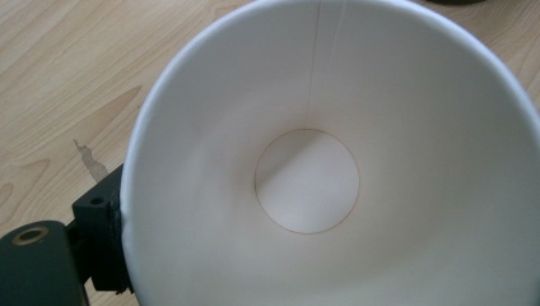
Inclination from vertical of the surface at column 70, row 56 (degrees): 90°
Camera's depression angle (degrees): 80°
